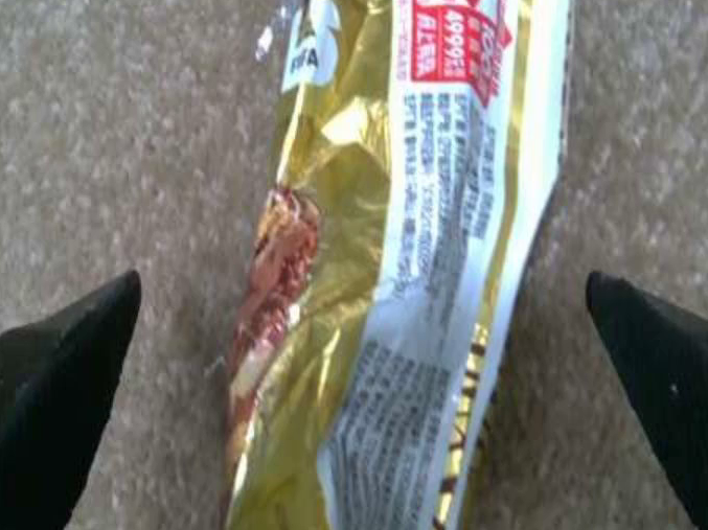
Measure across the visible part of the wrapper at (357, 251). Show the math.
True size ≈ 6.1 cm
Edge pixels: (256, 236), (522, 276)
Apparent size = √((522 − 256)² + (276 − 236)²) = 269 px
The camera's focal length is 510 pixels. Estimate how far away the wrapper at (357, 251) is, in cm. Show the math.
Depth = focal length × true size ÷ apparent size = 510 × 6.1 ÷ 269 = 11.6 cm
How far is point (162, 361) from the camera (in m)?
0.133
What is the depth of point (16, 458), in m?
0.074
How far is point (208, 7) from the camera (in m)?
0.156
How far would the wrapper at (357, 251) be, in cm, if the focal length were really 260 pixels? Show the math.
Depth = focal length × true size ÷ apparent size = 260 × 6.1 ÷ 269 = 5.9 cm
